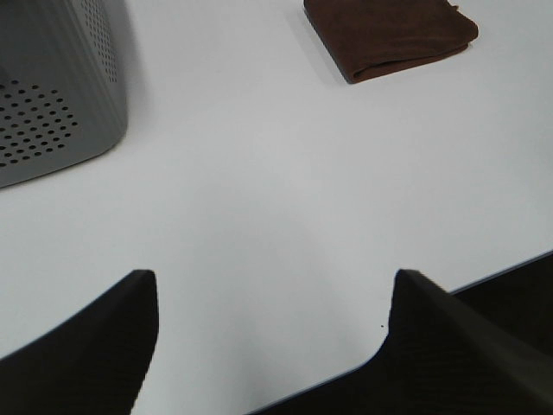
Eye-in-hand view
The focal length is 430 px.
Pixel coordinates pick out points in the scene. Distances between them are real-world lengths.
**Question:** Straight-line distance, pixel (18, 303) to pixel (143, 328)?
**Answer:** approx. 31.5 cm

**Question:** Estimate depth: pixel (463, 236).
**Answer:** approx. 38.5 cm

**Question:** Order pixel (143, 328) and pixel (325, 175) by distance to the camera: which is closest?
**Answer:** pixel (143, 328)

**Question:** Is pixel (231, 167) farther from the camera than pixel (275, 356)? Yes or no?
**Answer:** yes

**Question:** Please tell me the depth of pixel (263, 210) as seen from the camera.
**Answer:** approx. 40.2 cm

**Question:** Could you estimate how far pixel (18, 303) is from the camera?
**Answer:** approx. 35.8 cm

